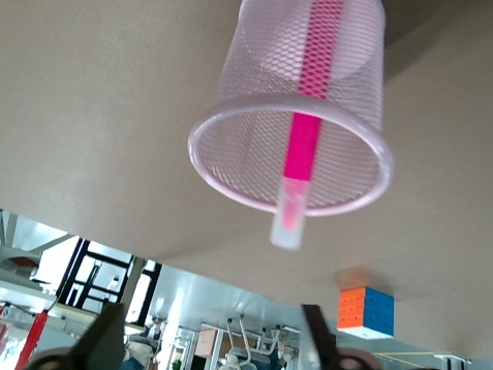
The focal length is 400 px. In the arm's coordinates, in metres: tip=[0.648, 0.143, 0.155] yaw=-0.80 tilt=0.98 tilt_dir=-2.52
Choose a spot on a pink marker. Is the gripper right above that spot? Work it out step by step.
Pink marker: at (303, 129)
Where the gripper would land: (256, 130)
Offset right in the picture ≈ 0.024 m
Offset up in the picture ≈ 0.005 m
Picture right, in the arm's axes = (cos(yaw), sin(yaw)) = (cos(-0.80), sin(-0.80)) = (0.697, -0.717)
Picture up, in the arm's axes = (-sin(yaw), cos(yaw)) = (0.717, 0.697)
Move = offset right × picture right + offset up × picture up = 0.024 × (0.697, -0.717) + 0.005 × (0.717, 0.697) = (0.020, -0.014) m
Goal = tip + move = (0.648, 0.143) + (0.020, -0.014) = (0.668, 0.129) m
Length of the move = √(0.020² + (-0.014)²) = 0.024 m
Lined up (within 0.02 m)? 0.024 ≥ 0.02, so no
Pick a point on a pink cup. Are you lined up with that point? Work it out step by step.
Pink cup: at (293, 93)
Where the gripper would land: (256, 130)
Offset right in the picture ≈ 0.017 m
Offset up in the picture ≈ 0.059 m
Picture right, in the arm's axes = (cos(yaw), sin(yaw)) = (cos(-0.80), sin(-0.80)) = (0.697, -0.717)
Picture up, in the arm's axes = (-sin(yaw), cos(yaw)) = (0.717, 0.697)
Move = offset right × picture right + offset up × picture up = 0.017 × (0.697, -0.717) + 0.059 × (0.717, 0.697) = (0.054, 0.029) m
Goal = tip + move = (0.648, 0.143) + (0.054, 0.029) = (0.702, 0.172) m
Length of the move = √(0.054² + 0.029²) = 0.061 m
Lined up (within 0.02 m)? 0.061 ≥ 0.02, so no
